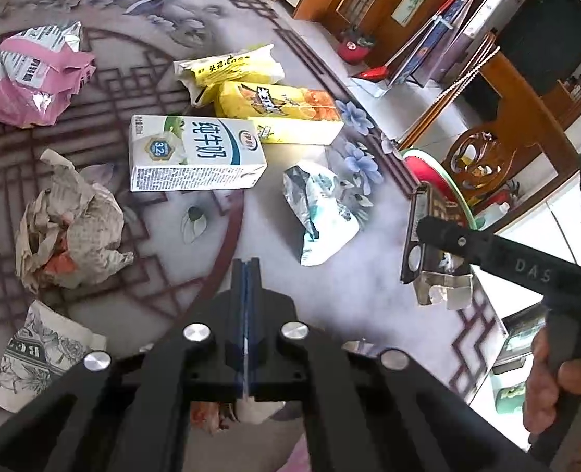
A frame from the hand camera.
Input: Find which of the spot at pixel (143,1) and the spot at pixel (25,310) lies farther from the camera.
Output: the spot at pixel (143,1)
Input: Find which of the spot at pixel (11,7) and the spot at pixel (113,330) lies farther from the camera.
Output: the spot at pixel (11,7)
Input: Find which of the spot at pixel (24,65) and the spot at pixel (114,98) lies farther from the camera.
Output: the spot at pixel (114,98)
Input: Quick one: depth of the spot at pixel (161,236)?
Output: approximately 23.3 cm
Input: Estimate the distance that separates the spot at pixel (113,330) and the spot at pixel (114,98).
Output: approximately 22.2 cm
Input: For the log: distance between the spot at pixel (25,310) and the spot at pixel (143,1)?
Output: approximately 46.0 cm
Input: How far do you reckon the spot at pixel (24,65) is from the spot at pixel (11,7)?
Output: approximately 28.2 cm
